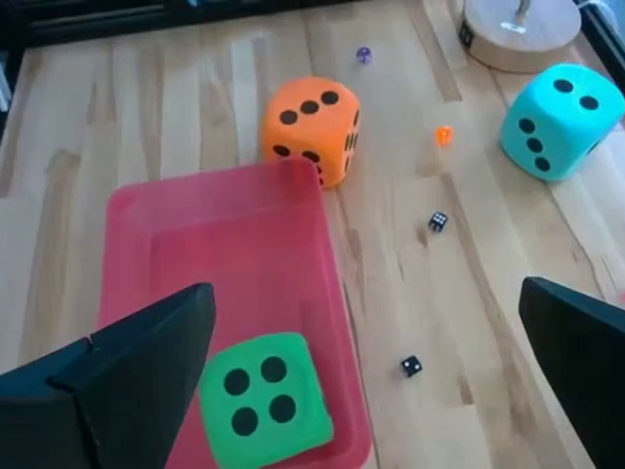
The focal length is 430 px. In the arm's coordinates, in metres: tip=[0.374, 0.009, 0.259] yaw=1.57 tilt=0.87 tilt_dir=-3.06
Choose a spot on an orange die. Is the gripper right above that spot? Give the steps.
Orange die: pixel (311, 124)
Going straight down, the gripper lands at: (378, 418)
Gap right in the picture ≈ -0.050 m
Gap up in the picture ≈ 0.236 m
Picture right, in the arm's axes = (cos(yaw), sin(yaw)) = (cos(1.57), sin(1.57)) = (0.001, 1.000)
Picture up, in the arm's axes = (-sin(yaw), cos(yaw)) = (-1.000, 0.001)
Move = gap right × picture right + gap up × picture up = -0.050 × (0.001, 1.000) + 0.236 × (-1.000, 0.001) = (-0.236, -0.050) m
New position = tip + move = (0.374, 0.009) + (-0.236, -0.050) = (0.138, -0.041) m
Length of the move = √((-0.236)² + (-0.050)²) = 0.241 m
Lined up (within 0.02 m)? 0.241 ≥ 0.02, so no
